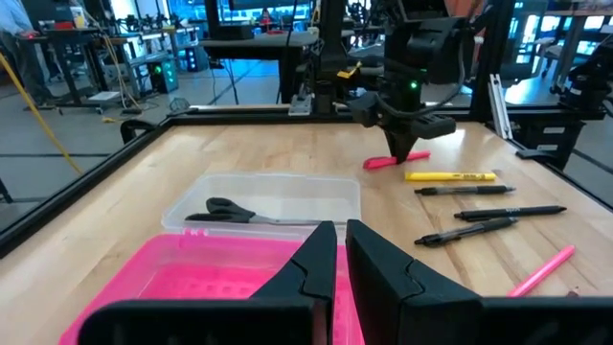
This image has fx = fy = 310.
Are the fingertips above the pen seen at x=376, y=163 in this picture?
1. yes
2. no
2. no
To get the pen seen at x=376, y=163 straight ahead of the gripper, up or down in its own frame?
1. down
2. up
1. down
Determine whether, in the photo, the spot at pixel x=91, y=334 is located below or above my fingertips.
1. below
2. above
1. below
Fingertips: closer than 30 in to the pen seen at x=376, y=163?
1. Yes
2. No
1. Yes
